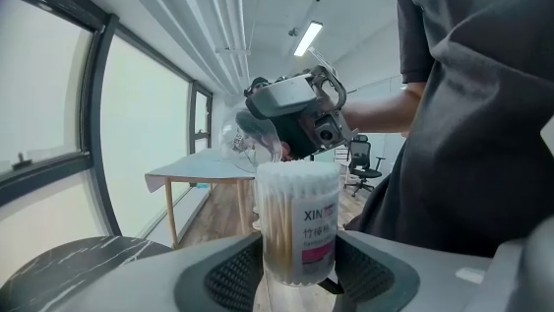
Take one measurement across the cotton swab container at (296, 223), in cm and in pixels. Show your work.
Physical size ~ 4.5 cm
Edge pixels: (260, 223), (337, 223)
Size in the image = 337 - 260 = 77 px
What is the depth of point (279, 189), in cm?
7.3
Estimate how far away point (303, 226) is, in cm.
7.4
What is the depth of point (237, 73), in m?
2.313
